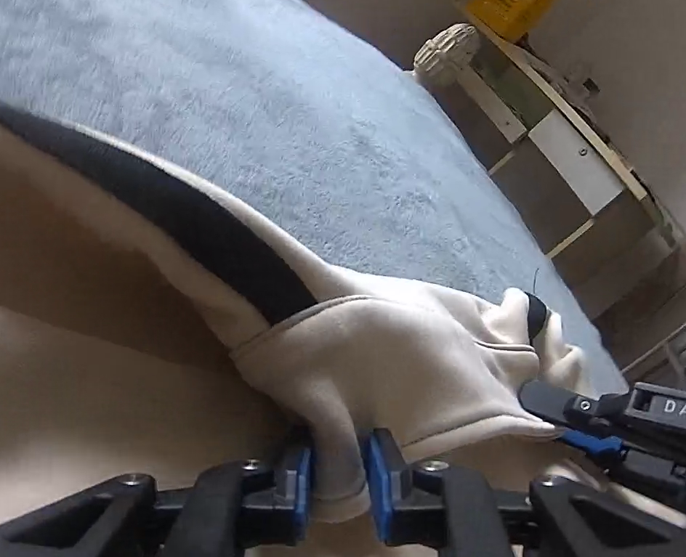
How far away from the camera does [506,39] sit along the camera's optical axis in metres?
1.343

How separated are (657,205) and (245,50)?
3.640ft

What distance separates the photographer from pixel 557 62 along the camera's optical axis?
63.34 inches

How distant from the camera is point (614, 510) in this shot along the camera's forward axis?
79mm

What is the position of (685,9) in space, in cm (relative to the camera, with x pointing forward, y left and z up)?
(136.8, -112.3, 91.0)

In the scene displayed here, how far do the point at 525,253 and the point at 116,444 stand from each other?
506mm

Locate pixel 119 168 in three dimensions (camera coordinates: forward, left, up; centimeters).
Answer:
(11.5, 5.1, 2.6)

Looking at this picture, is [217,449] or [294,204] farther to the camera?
[294,204]

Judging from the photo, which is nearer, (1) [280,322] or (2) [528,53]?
(1) [280,322]

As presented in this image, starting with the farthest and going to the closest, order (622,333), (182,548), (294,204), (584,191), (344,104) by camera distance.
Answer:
(622,333), (584,191), (344,104), (294,204), (182,548)

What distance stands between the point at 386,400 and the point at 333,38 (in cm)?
55.3

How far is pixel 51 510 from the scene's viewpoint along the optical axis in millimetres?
75

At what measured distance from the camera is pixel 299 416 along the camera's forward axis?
145mm

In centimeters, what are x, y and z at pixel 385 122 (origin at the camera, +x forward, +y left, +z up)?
(48.5, -3.9, 14.4)

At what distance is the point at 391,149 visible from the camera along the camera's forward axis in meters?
0.437

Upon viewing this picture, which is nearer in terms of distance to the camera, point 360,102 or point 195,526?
point 195,526

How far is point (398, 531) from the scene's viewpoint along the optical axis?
0.310ft

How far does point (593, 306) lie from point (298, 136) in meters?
1.282

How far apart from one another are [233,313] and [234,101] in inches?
7.78

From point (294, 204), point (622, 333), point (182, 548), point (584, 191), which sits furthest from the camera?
point (622, 333)

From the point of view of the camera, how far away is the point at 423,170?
1.542ft

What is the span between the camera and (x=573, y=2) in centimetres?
151.1

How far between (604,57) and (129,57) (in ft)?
5.680
